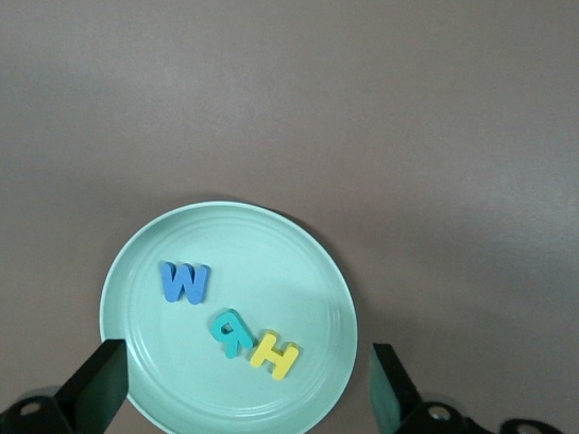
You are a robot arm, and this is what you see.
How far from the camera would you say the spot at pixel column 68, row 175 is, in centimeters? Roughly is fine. Around 33 centimeters.
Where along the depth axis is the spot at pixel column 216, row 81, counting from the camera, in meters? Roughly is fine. 0.31 meters.
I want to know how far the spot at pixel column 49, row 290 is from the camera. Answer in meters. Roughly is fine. Roughly 0.35 meters from the viewpoint.
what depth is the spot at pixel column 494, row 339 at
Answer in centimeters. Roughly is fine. The camera is 32 centimeters from the spot at pixel column 494, row 339.
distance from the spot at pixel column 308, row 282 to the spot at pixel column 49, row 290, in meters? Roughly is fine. About 0.22 meters.
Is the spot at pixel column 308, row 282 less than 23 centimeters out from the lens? nope
